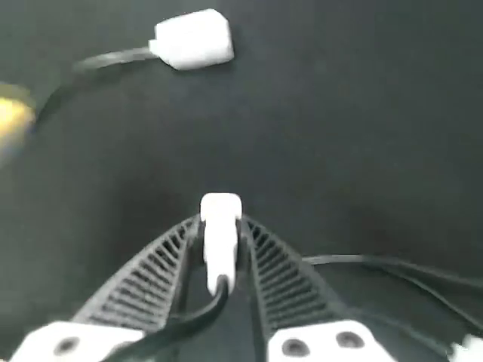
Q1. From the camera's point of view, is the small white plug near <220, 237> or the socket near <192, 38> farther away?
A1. The socket.

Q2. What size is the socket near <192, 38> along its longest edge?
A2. 2.6 inches.

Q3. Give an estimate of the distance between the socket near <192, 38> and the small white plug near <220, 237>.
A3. 7.3 inches.

